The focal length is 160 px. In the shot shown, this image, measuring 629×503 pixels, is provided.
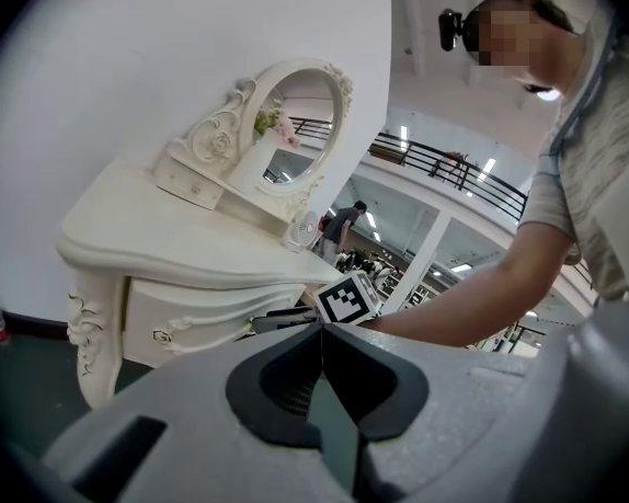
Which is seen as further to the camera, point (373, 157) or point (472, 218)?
point (373, 157)

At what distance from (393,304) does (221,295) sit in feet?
9.01

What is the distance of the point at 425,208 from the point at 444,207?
383 mm

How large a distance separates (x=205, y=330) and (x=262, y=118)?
64.2cm

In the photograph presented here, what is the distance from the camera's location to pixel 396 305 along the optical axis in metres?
2.42

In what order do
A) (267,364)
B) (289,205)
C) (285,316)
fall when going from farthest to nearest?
(289,205) → (285,316) → (267,364)

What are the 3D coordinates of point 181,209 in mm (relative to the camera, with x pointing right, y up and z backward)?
(-288, 87, -299)

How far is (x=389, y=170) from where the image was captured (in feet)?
9.15

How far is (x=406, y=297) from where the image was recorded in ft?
7.82

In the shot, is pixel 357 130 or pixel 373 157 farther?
pixel 373 157

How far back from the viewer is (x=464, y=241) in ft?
9.00

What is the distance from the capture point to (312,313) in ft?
0.80

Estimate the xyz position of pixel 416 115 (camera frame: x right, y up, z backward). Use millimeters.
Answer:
(2692, 3590, -3137)

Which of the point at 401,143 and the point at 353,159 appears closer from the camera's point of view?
the point at 353,159

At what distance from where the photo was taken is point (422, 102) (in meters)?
2.70

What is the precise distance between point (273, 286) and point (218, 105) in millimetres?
564

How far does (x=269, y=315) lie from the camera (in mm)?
272

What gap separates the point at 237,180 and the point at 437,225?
2.95 meters

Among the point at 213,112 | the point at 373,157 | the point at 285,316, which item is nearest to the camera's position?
the point at 285,316

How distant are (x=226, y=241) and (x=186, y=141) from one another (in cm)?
34.9

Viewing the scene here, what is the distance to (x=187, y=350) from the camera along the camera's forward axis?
0.621ft

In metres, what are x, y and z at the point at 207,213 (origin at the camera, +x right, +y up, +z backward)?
(-0.294, 0.103, -0.406)

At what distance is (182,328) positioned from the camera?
167mm
